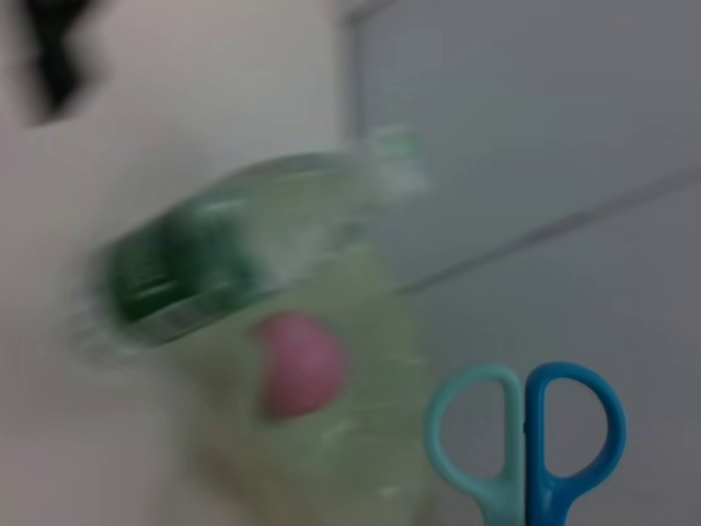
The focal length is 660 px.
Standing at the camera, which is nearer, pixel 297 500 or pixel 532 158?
pixel 297 500

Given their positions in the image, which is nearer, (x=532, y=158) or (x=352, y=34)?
(x=532, y=158)

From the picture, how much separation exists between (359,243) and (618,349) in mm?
249

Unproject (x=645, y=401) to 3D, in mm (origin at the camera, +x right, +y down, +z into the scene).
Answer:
(178, 85, 415)

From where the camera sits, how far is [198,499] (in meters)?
0.370

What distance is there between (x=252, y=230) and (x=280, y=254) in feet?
0.060

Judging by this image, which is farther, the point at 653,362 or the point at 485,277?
the point at 485,277

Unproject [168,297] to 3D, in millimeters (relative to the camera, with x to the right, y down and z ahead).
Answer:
(-84, 15, 294)

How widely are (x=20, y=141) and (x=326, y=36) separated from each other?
0.540 metres

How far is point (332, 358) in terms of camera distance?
1.475 feet

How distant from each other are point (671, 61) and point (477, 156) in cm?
15.9

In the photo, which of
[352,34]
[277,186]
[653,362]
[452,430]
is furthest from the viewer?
[352,34]

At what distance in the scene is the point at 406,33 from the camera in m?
0.678

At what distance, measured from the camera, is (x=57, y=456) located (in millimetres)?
311

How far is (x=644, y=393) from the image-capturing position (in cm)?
41.7

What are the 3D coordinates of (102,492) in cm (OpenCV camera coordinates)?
(-12.3, 11.0, 32.2)

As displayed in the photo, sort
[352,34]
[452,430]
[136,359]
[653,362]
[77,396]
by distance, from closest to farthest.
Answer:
1. [77,396]
2. [136,359]
3. [653,362]
4. [452,430]
5. [352,34]

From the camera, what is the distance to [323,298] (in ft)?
1.645

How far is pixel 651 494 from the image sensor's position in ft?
1.297

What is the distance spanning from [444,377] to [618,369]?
12.6 centimetres

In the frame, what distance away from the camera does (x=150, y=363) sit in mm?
381

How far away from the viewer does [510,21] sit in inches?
23.56

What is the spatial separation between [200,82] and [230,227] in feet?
1.020
